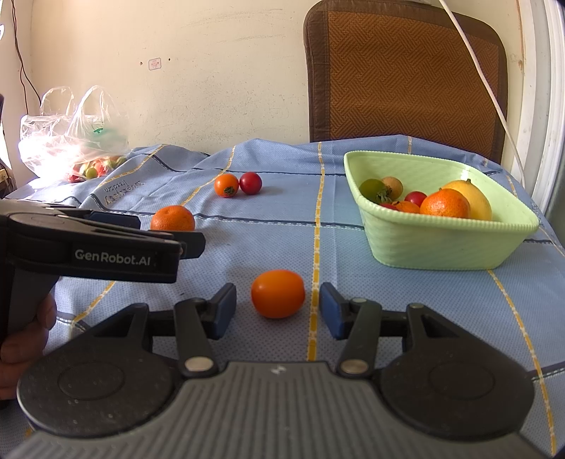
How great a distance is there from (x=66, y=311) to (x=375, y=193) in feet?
0.968

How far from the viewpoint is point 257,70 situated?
406 millimetres

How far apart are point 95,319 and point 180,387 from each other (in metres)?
0.140

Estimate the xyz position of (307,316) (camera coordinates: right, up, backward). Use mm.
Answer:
(18, -54, -151)

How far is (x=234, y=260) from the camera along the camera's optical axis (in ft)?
0.657

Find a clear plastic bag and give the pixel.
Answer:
(71, 134)

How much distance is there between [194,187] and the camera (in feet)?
1.108

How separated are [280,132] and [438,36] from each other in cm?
33.9

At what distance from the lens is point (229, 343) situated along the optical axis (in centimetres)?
13.6

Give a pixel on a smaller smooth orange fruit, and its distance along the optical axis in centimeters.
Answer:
(278,294), 12.9 centimeters

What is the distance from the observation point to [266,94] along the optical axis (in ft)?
1.400

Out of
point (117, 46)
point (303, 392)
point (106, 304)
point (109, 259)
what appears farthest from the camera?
point (117, 46)

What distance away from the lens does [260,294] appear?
0.431 feet

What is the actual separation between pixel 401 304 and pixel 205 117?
468 mm

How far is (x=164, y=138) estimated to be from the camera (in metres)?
0.512

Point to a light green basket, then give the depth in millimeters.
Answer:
(441, 247), 156 millimeters

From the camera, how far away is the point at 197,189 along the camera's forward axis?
32.9cm

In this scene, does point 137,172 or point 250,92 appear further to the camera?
point 250,92

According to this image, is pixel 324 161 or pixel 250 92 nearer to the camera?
pixel 324 161

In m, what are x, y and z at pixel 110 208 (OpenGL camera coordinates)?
(-0.217, 0.024, -0.296)
